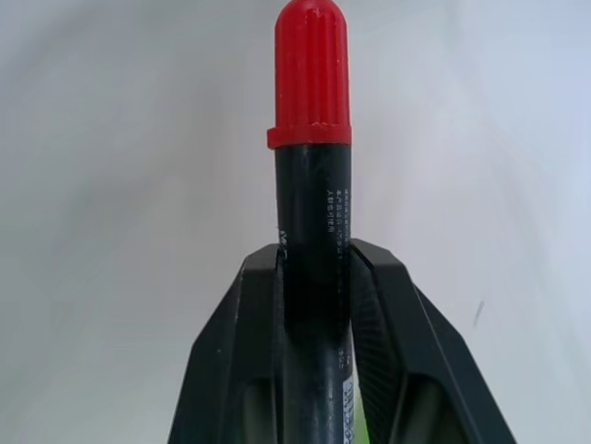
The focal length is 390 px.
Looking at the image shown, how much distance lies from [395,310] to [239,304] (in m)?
0.03

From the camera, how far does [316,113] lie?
0.273ft

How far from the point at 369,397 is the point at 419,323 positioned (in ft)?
0.07

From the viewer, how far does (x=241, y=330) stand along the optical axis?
6.5 centimetres

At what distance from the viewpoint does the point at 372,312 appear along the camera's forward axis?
7.1 cm

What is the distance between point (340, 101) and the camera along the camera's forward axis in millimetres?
86

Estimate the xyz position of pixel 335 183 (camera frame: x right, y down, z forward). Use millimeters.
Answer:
(9, -8, 85)

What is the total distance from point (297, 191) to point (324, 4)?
0.04m

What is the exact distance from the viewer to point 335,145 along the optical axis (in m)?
0.09

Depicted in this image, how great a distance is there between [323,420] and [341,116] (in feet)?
0.23

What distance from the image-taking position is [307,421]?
8.9 cm

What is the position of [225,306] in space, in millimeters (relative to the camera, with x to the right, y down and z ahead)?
(-13, 15, 70)

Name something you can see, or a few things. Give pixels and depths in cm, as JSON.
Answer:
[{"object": "dark marker", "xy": [313, 184], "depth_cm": 8.4}]

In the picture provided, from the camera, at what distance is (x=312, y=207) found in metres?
0.09

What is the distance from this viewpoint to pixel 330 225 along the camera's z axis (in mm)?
86
